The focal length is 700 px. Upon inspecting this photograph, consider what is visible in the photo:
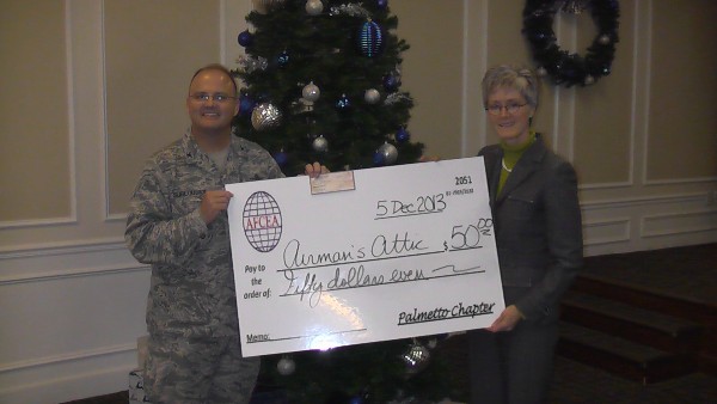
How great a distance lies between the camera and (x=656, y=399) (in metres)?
3.73

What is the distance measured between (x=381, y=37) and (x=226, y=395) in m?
1.46

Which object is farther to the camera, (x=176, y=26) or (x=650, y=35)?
(x=650, y=35)

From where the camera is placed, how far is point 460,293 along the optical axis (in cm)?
217

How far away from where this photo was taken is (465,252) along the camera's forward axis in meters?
2.17

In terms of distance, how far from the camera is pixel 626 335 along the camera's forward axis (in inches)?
170

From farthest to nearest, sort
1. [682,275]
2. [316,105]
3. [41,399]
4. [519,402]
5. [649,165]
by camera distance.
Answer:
[649,165] > [682,275] > [41,399] > [316,105] > [519,402]

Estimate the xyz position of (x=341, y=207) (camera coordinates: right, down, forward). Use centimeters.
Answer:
(-5, 2, 220)

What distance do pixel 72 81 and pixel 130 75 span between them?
0.30m

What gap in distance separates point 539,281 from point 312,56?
4.28 feet

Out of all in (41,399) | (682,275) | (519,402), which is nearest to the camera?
(519,402)

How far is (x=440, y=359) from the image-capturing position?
10.0ft

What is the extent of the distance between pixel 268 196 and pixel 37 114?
6.12 feet

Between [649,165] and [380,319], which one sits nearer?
[380,319]

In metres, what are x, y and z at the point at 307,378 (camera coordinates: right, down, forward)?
(-0.20, 0.69, 2.75)

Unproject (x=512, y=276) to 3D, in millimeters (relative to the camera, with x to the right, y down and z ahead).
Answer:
(441, 214, 2020)

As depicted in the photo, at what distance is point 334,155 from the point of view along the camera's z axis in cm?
274

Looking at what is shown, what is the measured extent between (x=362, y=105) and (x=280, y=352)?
1.10m

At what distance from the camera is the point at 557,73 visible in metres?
5.68

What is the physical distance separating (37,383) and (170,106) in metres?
1.56

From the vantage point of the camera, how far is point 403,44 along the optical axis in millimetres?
2932

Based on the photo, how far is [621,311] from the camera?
4520 millimetres

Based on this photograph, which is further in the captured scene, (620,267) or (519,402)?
(620,267)
